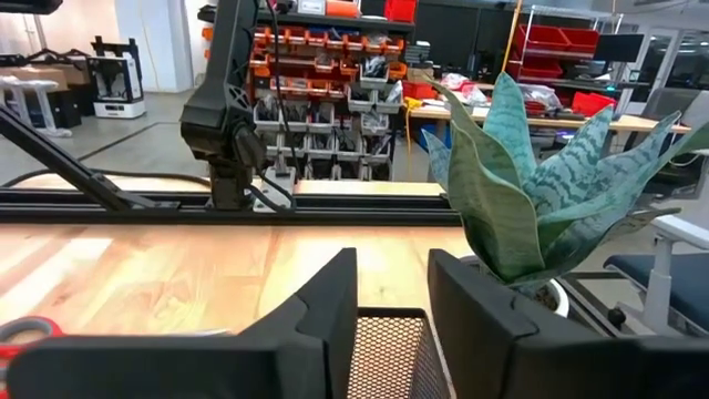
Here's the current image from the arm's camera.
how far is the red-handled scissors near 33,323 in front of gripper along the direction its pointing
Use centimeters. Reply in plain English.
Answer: The remaining forward travel before the fingers are even with the red-handled scissors near 33,323 is 14.4 centimeters.
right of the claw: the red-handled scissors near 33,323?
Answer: Nope.
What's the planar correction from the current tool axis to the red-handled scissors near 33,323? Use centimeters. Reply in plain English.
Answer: In the end effector's frame, pointing the fingers straight at the red-handled scissors near 33,323 calls for a shift of 28.0 centimeters left and 14.3 centimeters down.
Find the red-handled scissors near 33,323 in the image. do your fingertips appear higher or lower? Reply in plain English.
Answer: The fingertips are higher in the image.
